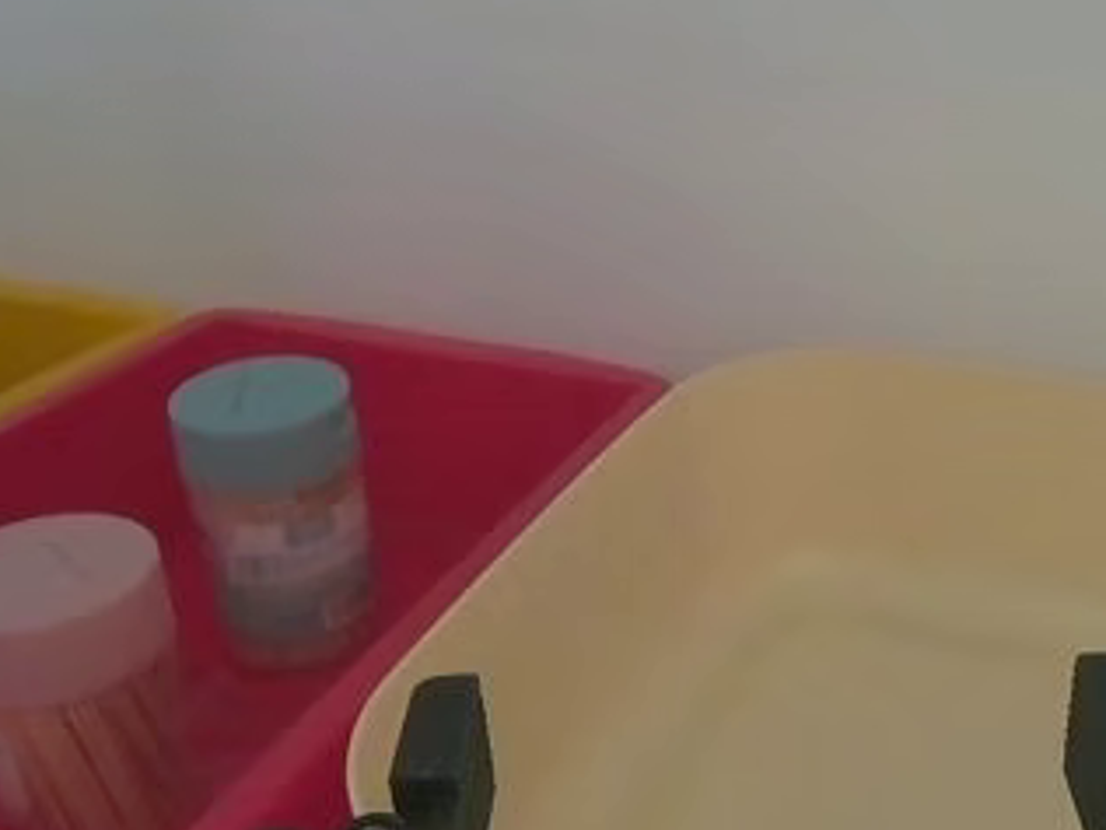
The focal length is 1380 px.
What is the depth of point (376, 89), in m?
0.466
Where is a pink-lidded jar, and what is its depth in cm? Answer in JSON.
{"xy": [54, 607], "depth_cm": 28.6}
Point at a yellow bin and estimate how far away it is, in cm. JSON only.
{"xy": [12, 341], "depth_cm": 48.7}
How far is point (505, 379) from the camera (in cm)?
42.9
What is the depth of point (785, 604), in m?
0.427
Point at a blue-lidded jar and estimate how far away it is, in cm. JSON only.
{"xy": [264, 429], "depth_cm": 36.0}
